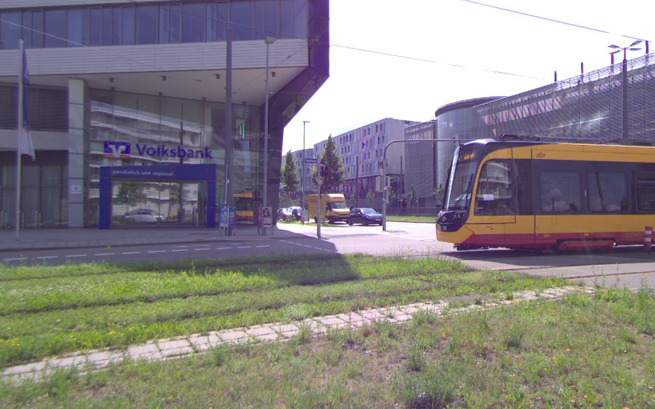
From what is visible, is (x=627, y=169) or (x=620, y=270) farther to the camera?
(x=627, y=169)

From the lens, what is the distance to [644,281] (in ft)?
24.8

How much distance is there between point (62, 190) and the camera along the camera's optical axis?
96.8 ft

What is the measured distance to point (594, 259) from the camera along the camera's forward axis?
10.8 meters

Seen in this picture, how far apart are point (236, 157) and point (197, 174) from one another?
4.63 m

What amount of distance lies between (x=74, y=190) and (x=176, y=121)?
739 cm

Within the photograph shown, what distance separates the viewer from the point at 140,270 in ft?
31.3

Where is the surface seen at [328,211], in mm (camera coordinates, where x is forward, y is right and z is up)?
(42250, 162, -587)

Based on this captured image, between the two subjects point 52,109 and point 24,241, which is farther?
point 52,109

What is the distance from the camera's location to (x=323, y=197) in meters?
43.5

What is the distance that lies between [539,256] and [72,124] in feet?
84.1

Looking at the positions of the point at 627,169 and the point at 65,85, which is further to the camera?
the point at 65,85

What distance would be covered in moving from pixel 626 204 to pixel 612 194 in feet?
2.69

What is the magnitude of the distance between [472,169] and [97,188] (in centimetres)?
2182

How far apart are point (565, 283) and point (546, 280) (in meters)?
0.34

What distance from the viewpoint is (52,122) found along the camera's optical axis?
28200 mm

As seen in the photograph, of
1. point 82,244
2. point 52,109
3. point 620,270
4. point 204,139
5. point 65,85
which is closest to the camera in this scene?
point 620,270

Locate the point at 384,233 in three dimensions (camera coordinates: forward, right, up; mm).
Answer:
(19716, 2611, -1262)

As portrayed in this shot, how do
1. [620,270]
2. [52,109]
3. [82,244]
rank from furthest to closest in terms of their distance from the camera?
[52,109] > [82,244] > [620,270]

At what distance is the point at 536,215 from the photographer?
1252 centimetres

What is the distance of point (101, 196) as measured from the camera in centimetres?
2652

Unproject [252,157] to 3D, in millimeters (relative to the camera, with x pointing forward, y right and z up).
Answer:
(32863, -5436, 3330)

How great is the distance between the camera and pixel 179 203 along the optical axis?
34614 mm
